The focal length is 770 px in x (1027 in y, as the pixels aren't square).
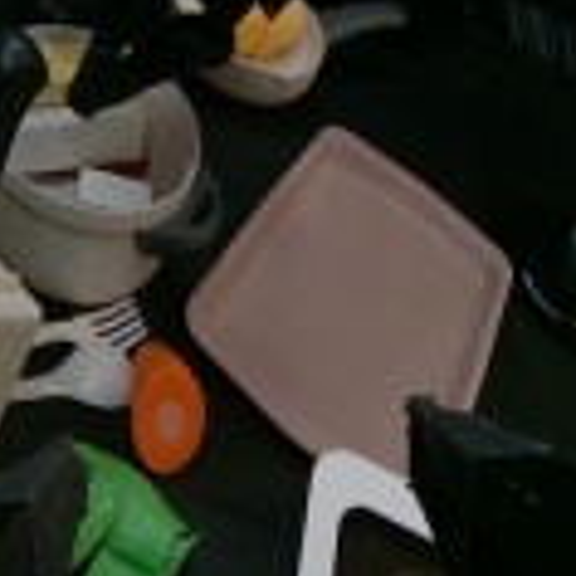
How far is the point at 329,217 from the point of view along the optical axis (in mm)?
533

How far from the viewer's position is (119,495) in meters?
0.332

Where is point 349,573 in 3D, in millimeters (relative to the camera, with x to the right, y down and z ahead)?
(28, 99, 351)

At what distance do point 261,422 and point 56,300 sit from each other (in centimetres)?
12.0

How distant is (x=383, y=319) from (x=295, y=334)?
0.068 m

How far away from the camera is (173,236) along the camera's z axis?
0.400m

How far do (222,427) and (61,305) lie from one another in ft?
0.325

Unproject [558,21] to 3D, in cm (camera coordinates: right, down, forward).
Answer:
(28.8, -21.2, 84.7)

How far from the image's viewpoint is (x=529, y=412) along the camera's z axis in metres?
0.502

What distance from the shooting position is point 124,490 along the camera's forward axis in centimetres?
33.5

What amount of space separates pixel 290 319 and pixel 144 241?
4.22 inches

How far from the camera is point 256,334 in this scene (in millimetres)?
445

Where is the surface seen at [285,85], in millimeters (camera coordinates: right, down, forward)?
(-3, -110, 561)

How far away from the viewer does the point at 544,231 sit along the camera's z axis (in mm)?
596

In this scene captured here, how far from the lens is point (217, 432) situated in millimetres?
395

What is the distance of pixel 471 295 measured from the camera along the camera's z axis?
54.0cm
